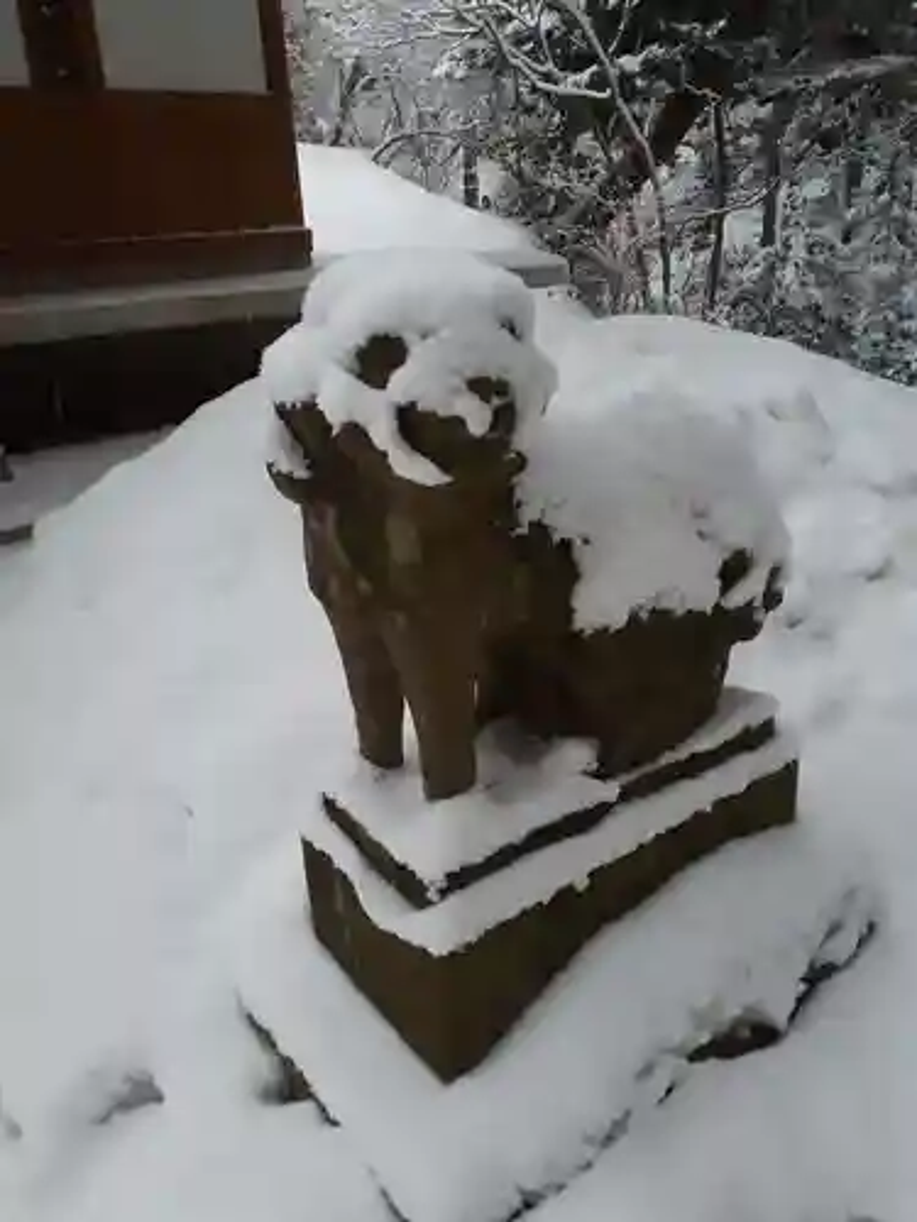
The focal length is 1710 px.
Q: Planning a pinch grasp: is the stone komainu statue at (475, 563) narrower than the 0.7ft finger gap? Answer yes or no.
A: No.
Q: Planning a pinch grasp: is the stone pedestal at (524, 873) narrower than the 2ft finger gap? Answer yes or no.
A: Yes.
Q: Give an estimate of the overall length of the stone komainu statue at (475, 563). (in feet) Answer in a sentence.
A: The estimated length of the stone komainu statue at (475, 563) is 2.3ft.
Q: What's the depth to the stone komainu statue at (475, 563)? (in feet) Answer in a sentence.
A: The stone komainu statue at (475, 563) appears at a camera distance of 6.9ft.
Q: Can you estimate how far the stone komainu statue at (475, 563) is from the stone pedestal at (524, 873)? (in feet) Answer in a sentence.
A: A string stretched from the stone pedestal at (524, 873) to the stone komainu statue at (475, 563) would measure 1.4ft.
